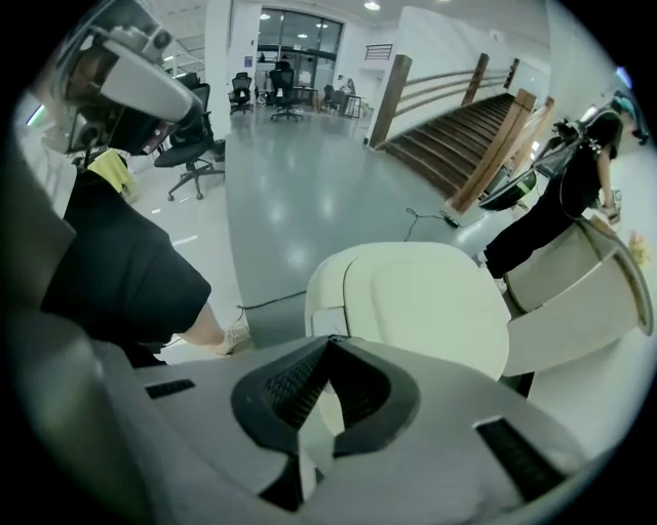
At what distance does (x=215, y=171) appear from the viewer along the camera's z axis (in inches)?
54.98

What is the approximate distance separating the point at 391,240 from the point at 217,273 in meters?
1.156

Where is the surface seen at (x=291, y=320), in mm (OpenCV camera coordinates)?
(-130, 221, 517)

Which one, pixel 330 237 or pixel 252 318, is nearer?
pixel 252 318

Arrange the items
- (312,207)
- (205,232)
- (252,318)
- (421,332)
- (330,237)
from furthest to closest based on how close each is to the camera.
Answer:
(205,232) → (312,207) → (330,237) → (252,318) → (421,332)

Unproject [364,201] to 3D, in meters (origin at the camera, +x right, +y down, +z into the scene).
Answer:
(0.257, -0.394, 1.026)

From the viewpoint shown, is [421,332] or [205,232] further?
[205,232]

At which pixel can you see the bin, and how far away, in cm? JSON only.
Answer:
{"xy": [432, 298], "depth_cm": 15.1}

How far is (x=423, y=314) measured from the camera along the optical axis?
0.141 metres

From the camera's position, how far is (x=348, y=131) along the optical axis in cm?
234.5

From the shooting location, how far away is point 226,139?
5.244ft

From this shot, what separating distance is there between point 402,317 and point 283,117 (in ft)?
13.817

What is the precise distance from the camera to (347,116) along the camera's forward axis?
3.746 metres

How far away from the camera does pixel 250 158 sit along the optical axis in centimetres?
124.8

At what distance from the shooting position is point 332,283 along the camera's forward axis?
146mm

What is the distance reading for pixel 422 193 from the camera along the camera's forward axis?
4.247ft

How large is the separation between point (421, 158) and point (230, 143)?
8.093 feet

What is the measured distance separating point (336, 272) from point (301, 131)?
2710 millimetres
